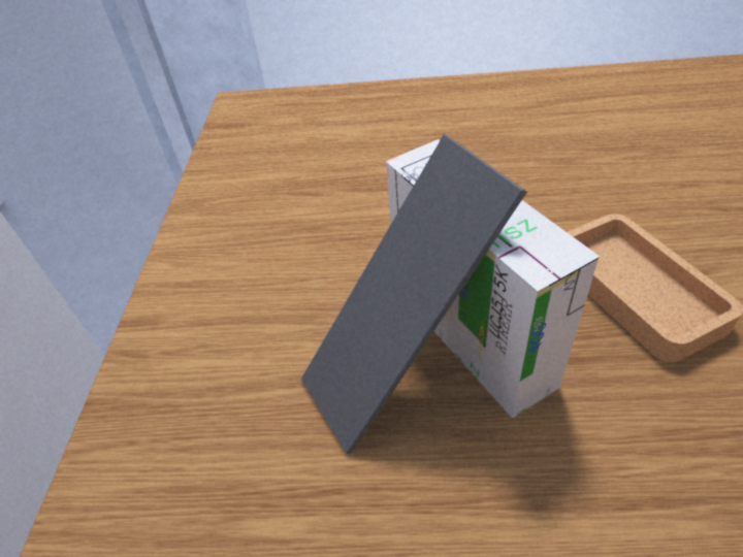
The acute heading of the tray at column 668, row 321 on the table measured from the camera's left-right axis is 64°.
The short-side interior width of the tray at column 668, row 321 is 42 mm.
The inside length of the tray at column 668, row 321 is 88 mm.
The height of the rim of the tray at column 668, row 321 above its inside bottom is 11 mm.
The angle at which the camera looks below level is 46°.
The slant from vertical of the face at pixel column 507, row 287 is 0°.
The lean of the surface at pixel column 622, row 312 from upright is 0°.
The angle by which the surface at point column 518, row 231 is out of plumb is 90°.
